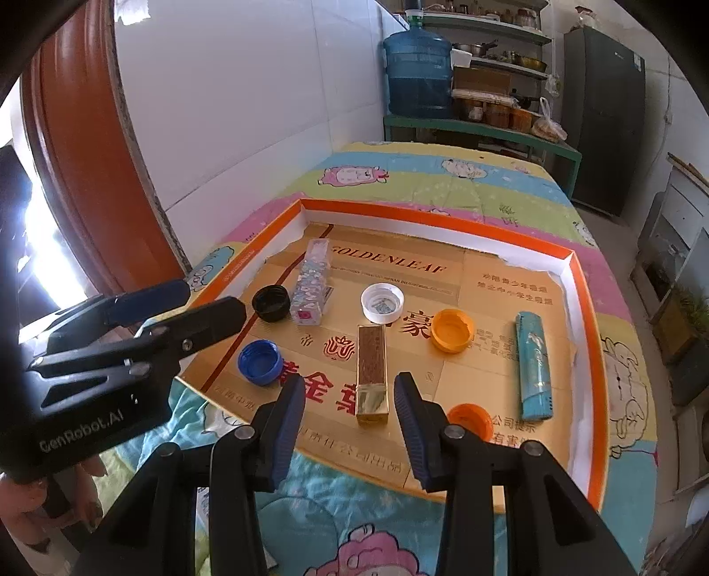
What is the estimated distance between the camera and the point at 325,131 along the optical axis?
50.8 cm

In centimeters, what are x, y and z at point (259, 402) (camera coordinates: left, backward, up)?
(6.0, -16.4, -6.1)

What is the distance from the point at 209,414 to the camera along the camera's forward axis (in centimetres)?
16.0

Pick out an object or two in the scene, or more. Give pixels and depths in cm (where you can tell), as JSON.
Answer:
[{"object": "black cap", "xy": [271, 301], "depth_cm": 20.9}, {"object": "white cap", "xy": [382, 301], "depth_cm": 19.7}, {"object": "blue plastic bottle cap", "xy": [260, 361], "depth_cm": 17.8}, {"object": "clear glittery rectangular case", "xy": [311, 284]}, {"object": "pastel cartoon-print cloth", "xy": [465, 186], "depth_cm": 36.3}, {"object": "teal cylindrical tube", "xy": [535, 366], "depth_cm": 14.5}]

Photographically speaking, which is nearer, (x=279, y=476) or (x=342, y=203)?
(x=279, y=476)

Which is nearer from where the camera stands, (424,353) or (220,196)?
(424,353)

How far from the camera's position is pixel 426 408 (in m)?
0.092

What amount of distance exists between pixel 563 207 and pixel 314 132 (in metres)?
0.491

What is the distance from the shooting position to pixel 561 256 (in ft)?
0.660

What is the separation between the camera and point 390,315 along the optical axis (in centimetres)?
18.7

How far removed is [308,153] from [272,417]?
519 mm

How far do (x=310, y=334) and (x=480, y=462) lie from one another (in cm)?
15.1

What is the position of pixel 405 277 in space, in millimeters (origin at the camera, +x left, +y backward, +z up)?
(-45, -226, 27)

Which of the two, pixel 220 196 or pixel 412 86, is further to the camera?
pixel 412 86

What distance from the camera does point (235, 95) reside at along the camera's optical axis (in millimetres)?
259

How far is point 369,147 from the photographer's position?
1.796ft

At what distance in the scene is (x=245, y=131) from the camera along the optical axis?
304 mm

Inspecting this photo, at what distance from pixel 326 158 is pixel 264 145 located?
21.9cm
